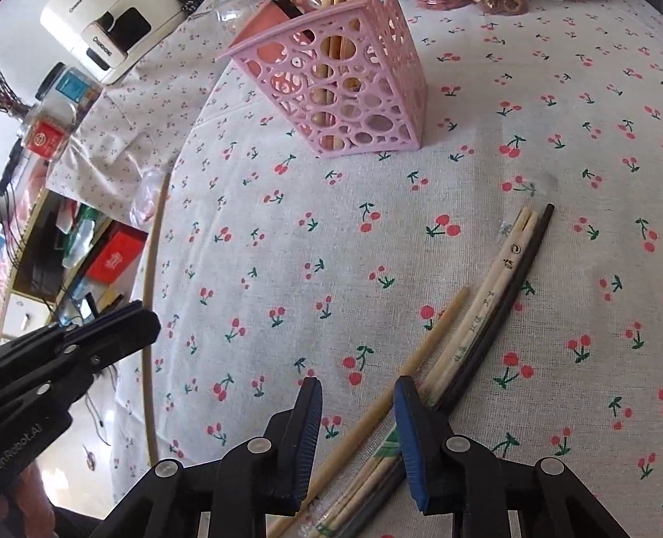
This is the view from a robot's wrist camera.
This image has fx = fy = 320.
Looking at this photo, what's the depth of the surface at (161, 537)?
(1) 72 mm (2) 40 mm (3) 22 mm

(2)

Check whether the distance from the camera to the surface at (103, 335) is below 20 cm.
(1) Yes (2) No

(1)

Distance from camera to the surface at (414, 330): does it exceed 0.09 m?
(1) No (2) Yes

(2)

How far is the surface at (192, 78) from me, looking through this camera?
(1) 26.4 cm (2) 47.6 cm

(2)

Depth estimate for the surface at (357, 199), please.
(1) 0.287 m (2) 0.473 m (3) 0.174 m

(3)

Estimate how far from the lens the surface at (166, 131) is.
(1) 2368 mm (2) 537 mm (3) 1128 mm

(2)

